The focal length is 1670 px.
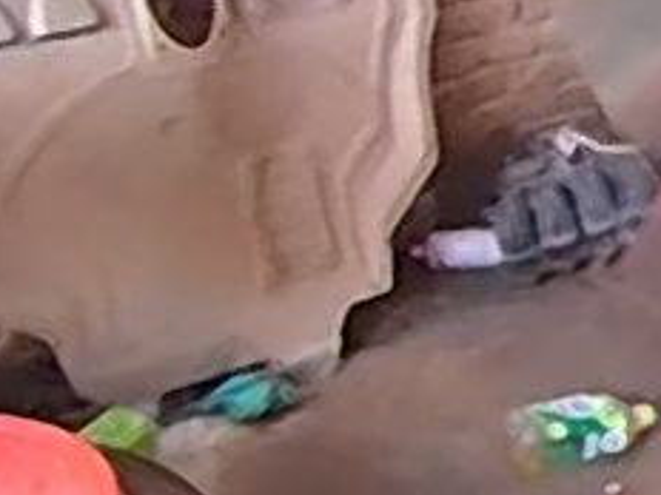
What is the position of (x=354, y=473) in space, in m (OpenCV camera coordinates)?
(0.033, 0.307, 2.259)

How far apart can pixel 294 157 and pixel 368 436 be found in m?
0.451

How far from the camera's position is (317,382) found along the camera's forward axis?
97.25 inches

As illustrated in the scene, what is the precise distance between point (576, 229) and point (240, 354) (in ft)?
2.223

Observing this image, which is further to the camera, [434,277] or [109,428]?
[434,277]

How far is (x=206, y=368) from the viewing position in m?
2.390

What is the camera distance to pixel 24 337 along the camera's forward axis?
234.9 centimetres

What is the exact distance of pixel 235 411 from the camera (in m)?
2.390

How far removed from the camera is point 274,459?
7.511ft

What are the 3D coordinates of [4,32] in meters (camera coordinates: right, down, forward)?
(-0.427, -0.282, 2.249)

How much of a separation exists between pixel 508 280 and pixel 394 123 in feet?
1.049

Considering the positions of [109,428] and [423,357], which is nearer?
[109,428]

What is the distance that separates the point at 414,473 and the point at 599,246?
69.9cm

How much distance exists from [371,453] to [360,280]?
38.1 cm

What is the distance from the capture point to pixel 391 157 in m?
2.697

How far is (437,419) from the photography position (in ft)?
7.793

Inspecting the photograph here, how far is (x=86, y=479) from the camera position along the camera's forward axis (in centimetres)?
176.0

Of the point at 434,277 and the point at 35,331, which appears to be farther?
the point at 434,277

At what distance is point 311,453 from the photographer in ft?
7.584

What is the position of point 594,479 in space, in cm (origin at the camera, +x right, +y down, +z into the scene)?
(35.2, 31.1, 220.9)

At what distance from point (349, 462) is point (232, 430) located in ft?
0.617
